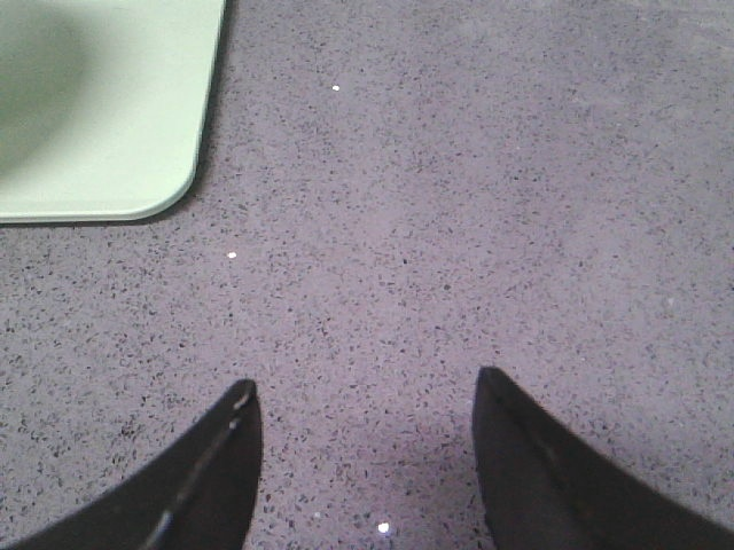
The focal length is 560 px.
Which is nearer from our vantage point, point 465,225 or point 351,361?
point 351,361

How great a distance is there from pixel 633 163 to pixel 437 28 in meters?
0.171

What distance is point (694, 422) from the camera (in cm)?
25.9

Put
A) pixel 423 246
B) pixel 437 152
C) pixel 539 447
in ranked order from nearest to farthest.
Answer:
pixel 539 447 → pixel 423 246 → pixel 437 152

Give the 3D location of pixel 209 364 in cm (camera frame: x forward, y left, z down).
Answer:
(27.6, 7.5, 5.0)

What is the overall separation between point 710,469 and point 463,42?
303 mm

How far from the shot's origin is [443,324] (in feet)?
0.938

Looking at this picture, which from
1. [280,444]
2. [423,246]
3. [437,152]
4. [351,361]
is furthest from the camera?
[437,152]

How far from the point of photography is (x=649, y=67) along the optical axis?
388 mm

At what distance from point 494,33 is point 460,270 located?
8.08 inches

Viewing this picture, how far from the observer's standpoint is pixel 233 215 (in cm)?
32.4

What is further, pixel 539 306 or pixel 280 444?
pixel 539 306

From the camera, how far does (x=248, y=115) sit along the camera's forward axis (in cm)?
36.8

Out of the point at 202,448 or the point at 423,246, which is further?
the point at 423,246

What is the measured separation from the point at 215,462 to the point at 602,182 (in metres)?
0.310

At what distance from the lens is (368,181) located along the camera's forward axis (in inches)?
13.27

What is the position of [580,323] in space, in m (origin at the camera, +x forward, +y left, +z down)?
(0.286, -0.109, 0.031)

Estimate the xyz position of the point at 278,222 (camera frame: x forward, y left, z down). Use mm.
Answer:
(321, 49, -22)

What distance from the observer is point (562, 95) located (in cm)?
37.5

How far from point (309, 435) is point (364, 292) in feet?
0.257

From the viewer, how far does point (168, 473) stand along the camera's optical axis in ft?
0.257

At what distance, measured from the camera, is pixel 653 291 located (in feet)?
0.968

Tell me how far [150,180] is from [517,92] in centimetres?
24.0
